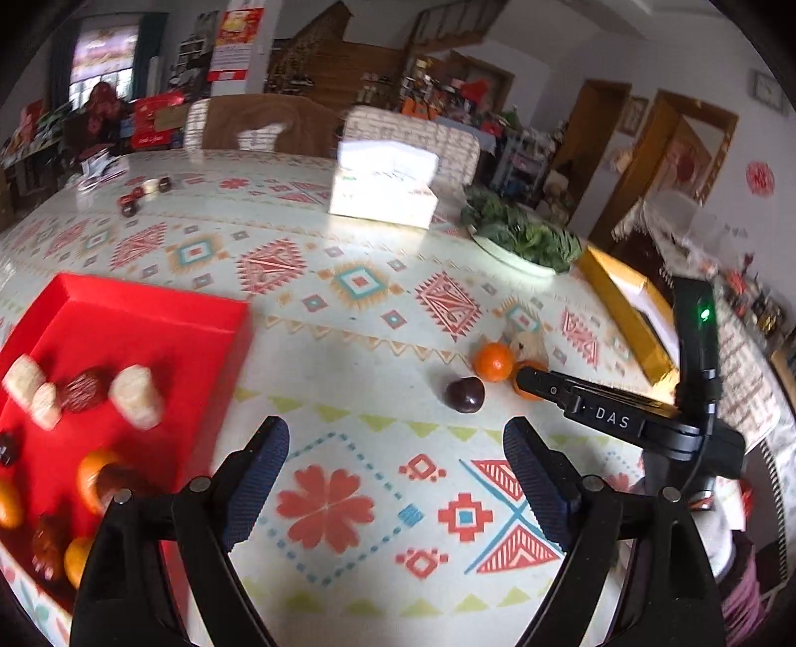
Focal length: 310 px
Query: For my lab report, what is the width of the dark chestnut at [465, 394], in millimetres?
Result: That'd be about 29 mm.
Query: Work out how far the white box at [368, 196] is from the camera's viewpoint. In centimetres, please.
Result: Its depth is about 36.4 cm.
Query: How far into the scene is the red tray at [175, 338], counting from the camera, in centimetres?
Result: 18.8 cm from the camera.
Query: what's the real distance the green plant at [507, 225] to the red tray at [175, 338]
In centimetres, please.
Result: About 42.2 cm apart.
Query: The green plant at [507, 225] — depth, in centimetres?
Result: Maybe 40.1 cm.
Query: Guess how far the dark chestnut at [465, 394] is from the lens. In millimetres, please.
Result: I'd estimate 205 mm.
